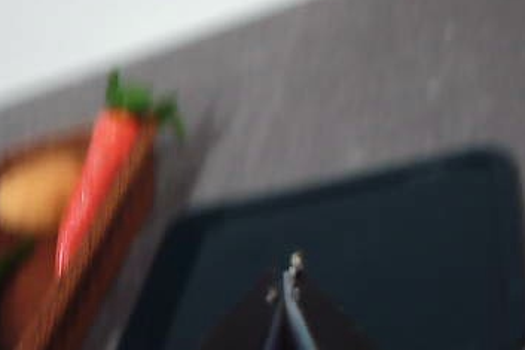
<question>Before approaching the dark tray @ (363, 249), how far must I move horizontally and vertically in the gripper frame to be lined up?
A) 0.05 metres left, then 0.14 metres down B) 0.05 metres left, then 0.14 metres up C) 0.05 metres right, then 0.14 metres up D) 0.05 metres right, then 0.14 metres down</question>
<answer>D) 0.05 metres right, then 0.14 metres down</answer>
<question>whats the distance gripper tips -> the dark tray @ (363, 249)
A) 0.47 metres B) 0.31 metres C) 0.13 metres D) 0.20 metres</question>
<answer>B) 0.31 metres</answer>
